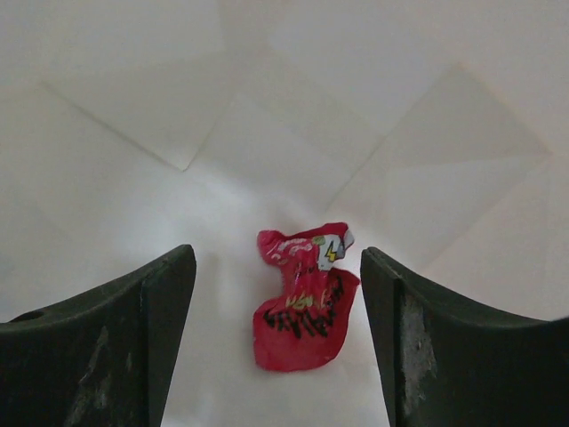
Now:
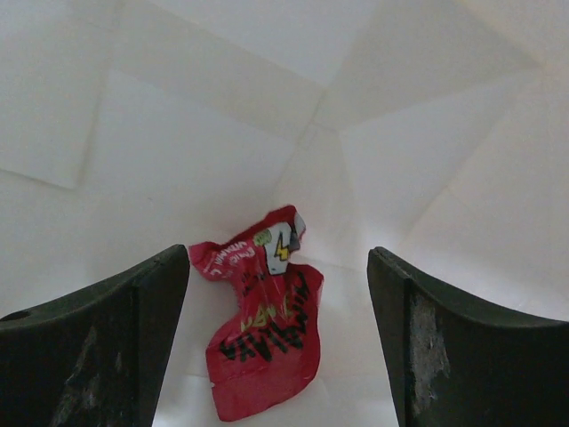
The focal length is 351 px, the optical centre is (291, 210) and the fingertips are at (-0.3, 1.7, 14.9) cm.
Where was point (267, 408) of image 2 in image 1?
[293, 371]
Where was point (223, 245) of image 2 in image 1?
[288, 236]
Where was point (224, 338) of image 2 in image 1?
[269, 309]
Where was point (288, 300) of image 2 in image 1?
[325, 295]
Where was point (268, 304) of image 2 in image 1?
[308, 294]
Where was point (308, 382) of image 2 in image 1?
[327, 362]
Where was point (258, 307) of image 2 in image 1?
[302, 292]
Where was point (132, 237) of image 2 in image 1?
[218, 215]
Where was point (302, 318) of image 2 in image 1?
[332, 314]
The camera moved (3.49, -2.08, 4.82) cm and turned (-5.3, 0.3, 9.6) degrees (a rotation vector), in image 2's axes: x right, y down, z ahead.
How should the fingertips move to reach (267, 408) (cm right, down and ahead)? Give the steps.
In image 1: (293, 371)
Lens distortion: small
Corrected for the turn = (293, 371) rotated by (5.3, -0.3, -9.6) degrees = (314, 331)
Parallax in y = 331 - 408 = -77 px
Pixels from centre = 331 - 210 = 121 px
Depth = (focal length · move down - pixels from centre · move ahead) / parallax = (351 · (-2.08) - 121 · 4.82) / (-77) = (-730.08 - 583.22) / (-77) = -1313.3 / (-77) = 17.1 cm
Right of the camera = (x - centre x) · depth / focal length = (267 - 291) · 17.1 / 351 = -1.2 cm
Down from the camera = (y - centre y) · depth / focal length = (408 - 210) · 17.1 / 351 = 9.6 cm
Offset = (right, down, depth) - fingertips = (-1.2, 9.6, 17.1) - (-0.3, 1.7, 14.9) = (-0.9, 7.9, 2.2) cm
Is that point where the fingertips would close? no
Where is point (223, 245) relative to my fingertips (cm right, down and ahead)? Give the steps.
In image 1: (288, 236)
Lens distortion: small
Corrected for the turn = (288, 236) rotated by (5.3, -0.3, -9.6) degrees = (288, 204)
Parallax in x = 288 - 223 = 65 px
Pixels from centre = 288 - 291 = -3 px
Depth = (focal length · move right - pixels from centre · move ahead) / parallax = (351 · 3.49 - (-3) · 4.82) / 65 = (1224.99 - (-14.46)) / 65 = 1239.45 / 65 = 19.1 cm
Right of the camera = (x - centre x) · depth / focal length = (223 - 291) · 19.1 / 351 = -3.7 cm
Down from the camera = (y - centre y) · depth / focal length = (245 - 210) · 19.1 / 351 = 1.9 cm
Offset = (right, down, depth) - fingertips = (-3.7, 1.9, 19.1) - (-0.3, 1.7, 14.9) = (-3.4, 0.2, 4.2) cm
Is that point where the fingertips would close? no
